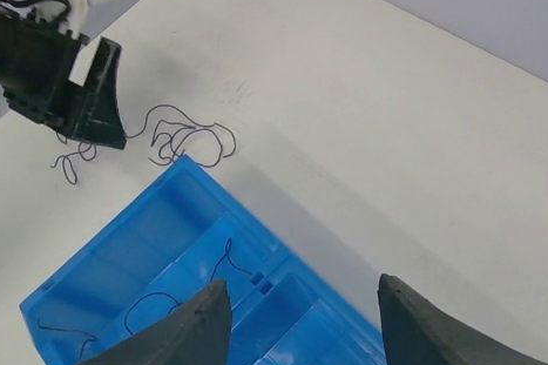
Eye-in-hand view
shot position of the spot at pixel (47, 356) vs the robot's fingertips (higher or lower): lower
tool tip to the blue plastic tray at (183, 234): 0.374 meters
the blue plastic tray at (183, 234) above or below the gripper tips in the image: above
